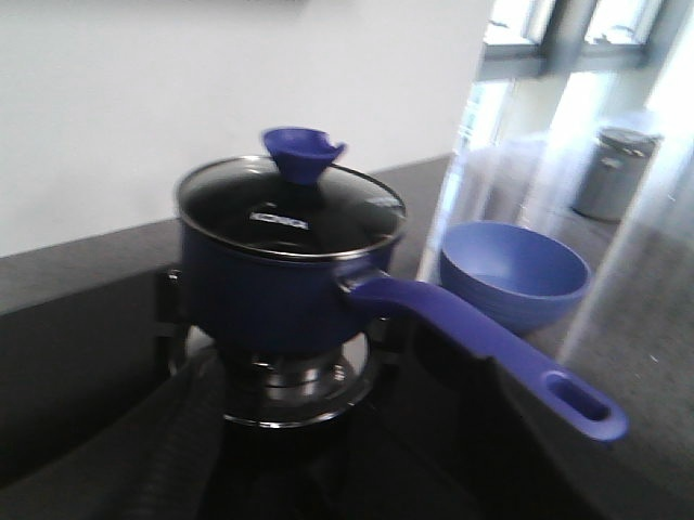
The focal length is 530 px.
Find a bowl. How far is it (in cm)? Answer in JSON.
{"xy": [518, 275], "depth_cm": 58.6}
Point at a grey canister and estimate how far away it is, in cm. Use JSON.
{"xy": [622, 154], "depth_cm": 74.5}
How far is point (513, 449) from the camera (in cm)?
8.2
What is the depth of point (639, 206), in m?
0.856
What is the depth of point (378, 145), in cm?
82.2
